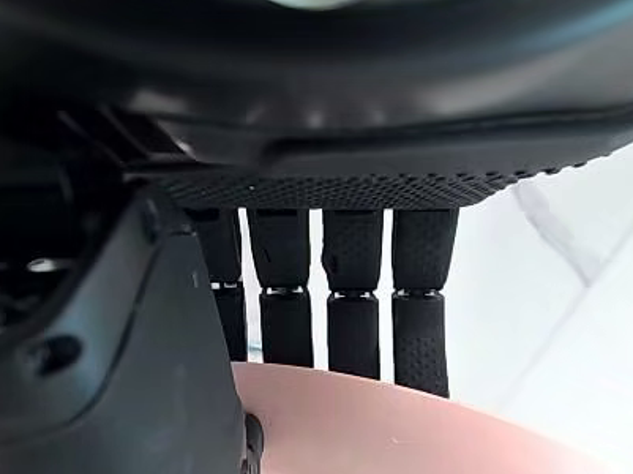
Where along the depth axis is point (423,57), counting from the camera? Use inches. Answer: About 2.1 inches
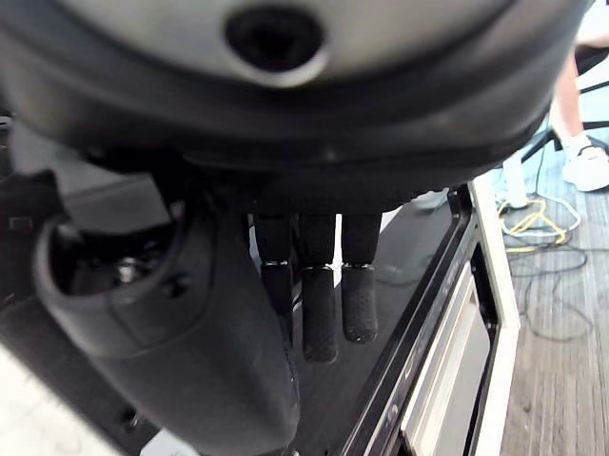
Where along the depth axis is point (343,423), counting from the camera? Use inches. Answer: About 7.9 inches
